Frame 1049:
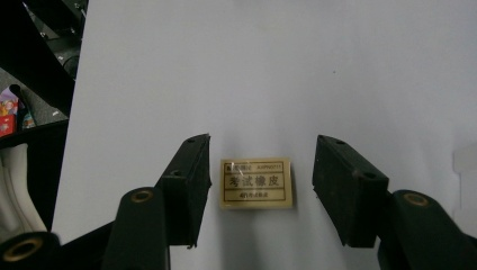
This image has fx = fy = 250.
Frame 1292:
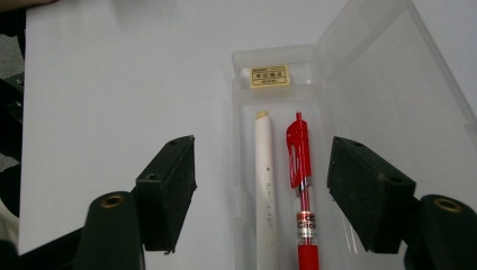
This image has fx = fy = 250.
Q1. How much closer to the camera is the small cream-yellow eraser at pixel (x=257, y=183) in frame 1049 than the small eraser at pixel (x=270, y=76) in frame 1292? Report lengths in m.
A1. 0.094 meters

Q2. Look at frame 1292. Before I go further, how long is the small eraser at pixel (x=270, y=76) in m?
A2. 0.032 meters

